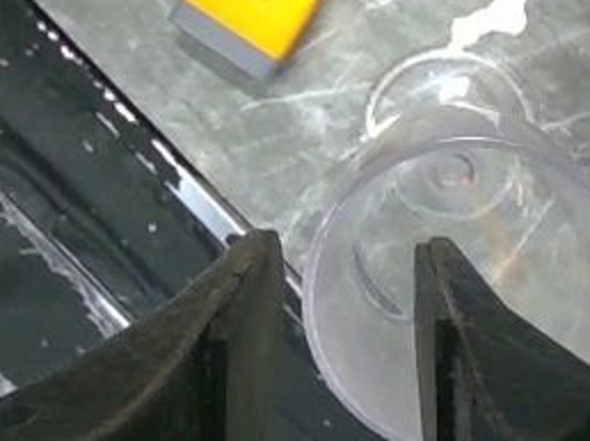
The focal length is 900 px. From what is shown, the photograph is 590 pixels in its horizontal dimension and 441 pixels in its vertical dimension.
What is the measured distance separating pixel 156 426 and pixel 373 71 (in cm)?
27.4

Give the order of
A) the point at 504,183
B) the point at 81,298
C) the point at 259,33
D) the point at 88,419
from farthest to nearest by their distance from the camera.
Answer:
the point at 81,298, the point at 504,183, the point at 259,33, the point at 88,419

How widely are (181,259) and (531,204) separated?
141 millimetres

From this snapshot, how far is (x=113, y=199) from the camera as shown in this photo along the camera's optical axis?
36.7 cm

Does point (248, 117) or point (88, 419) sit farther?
point (248, 117)

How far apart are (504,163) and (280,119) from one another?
0.089 meters

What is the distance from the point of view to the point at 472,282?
0.384ft

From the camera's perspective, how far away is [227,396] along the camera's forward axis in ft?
0.367

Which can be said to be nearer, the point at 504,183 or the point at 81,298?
the point at 504,183

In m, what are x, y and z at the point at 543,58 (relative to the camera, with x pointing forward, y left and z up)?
(0.331, -0.094, 0.061)

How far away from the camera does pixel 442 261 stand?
0.412ft

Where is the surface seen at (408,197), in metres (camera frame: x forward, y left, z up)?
(0.353, -0.045, 0.009)

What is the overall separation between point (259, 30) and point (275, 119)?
0.136 ft

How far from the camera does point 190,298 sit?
11.6cm

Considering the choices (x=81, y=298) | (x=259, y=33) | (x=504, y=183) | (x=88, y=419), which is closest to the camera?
(x=88, y=419)

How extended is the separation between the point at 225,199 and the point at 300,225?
0.104ft

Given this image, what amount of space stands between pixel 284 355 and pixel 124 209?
87 mm

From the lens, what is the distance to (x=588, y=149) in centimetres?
33.5

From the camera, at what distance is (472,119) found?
33.9 centimetres

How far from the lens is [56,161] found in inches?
14.40

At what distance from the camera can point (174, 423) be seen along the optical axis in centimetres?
8.8

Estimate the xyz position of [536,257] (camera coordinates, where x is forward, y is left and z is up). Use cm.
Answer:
(35.2, -9.6, -1.5)

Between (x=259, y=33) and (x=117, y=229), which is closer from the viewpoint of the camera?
(x=259, y=33)
